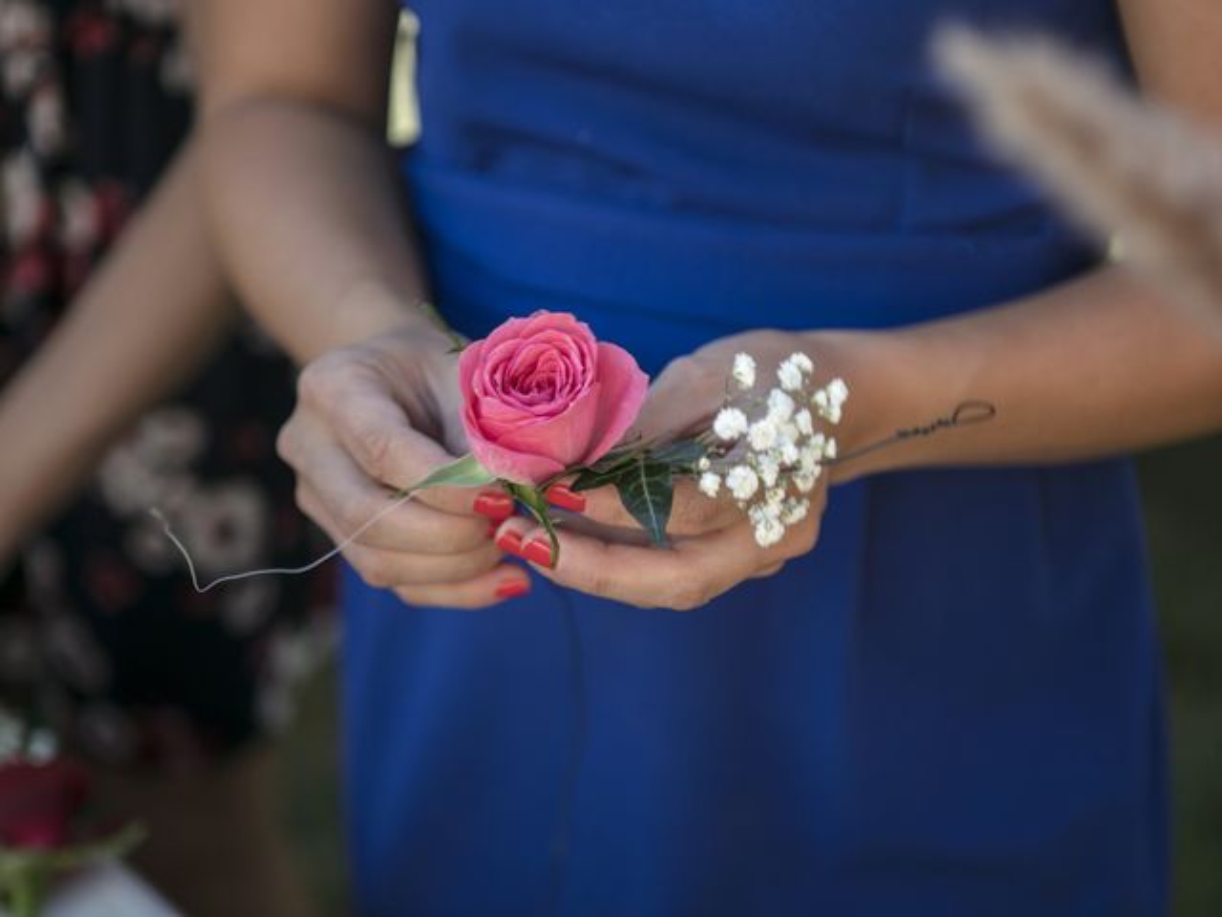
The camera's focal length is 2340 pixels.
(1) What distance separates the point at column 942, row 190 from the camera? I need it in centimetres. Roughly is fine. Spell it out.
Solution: Eighty-two centimetres.
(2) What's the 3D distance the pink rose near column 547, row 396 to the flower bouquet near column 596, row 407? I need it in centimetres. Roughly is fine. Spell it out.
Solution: Two centimetres.
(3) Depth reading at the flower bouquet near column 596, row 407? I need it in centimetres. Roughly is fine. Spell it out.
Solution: Sixty-nine centimetres.
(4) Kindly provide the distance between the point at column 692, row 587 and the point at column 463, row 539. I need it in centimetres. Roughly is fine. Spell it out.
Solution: Eight centimetres.
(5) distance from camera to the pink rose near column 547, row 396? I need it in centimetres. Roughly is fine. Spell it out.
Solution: Sixty-eight centimetres.
